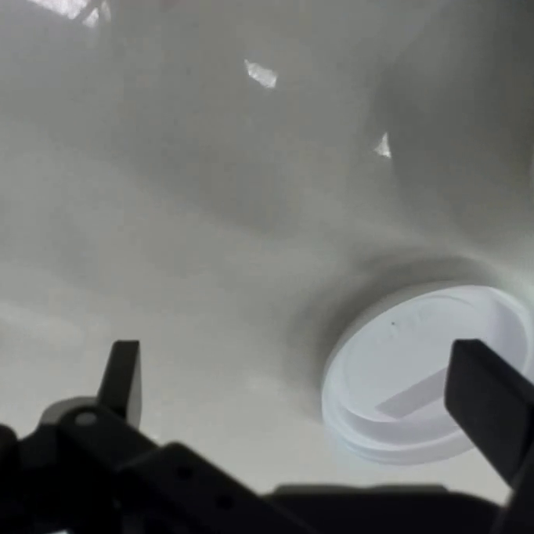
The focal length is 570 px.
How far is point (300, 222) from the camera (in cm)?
20.1
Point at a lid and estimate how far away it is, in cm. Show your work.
Position in the image: (386, 416)
Edges: (345, 445), (511, 296)
Apparent size = sqrt((511 - 345)^2 + (445 - 296)^2) = 223 px
Physical size ≈ 9.2 cm
Depth = focal length * physical size / apparent size = 570 * 9.2 / 223 = 23.5 cm
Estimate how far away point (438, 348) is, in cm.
23.5
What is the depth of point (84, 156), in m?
0.18
